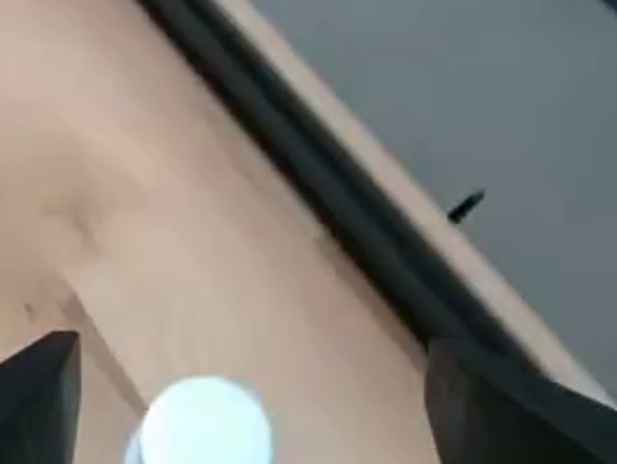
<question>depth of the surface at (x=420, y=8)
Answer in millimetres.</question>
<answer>1692 millimetres</answer>
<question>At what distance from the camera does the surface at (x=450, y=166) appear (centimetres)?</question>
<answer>148.4 centimetres</answer>
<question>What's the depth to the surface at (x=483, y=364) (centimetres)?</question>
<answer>9.8 centimetres</answer>
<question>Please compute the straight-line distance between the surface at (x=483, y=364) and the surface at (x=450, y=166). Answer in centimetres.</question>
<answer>141.3 centimetres</answer>
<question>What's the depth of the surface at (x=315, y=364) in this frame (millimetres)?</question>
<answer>270 millimetres</answer>
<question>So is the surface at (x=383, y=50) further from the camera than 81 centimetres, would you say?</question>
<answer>Yes</answer>
